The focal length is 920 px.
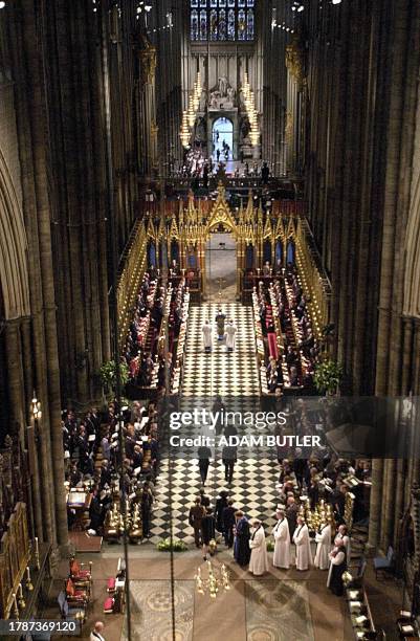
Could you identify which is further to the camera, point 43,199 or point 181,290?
point 181,290

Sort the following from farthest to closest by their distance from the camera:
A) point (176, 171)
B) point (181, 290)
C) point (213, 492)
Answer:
point (176, 171), point (181, 290), point (213, 492)

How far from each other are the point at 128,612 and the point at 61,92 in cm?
1570

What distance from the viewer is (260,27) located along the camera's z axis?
53.7m

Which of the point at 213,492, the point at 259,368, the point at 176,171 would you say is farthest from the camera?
the point at 176,171

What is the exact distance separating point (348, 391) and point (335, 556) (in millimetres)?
7060

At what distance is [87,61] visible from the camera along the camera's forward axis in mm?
21328

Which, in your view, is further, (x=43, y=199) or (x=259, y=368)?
(x=259, y=368)

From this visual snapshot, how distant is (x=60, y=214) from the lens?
70.8 feet

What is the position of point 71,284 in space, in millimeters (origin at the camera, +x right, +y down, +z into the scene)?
(-3312, -866, 21969)

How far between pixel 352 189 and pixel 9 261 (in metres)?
9.72

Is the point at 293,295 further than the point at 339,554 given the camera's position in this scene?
Yes

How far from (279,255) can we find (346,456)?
14982mm

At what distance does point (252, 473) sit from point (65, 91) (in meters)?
9.69

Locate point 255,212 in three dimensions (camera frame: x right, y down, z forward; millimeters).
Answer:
(1622, -3904, 33031)

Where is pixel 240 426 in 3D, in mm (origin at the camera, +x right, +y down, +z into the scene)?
(413, 1445, 12469)

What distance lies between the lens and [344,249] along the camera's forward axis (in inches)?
879

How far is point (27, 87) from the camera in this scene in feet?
48.7

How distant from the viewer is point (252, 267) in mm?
33219

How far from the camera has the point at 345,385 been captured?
72.0 feet

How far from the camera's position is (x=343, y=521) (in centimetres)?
1727

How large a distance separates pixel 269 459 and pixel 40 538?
716 centimetres

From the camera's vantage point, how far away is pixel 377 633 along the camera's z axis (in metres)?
14.2
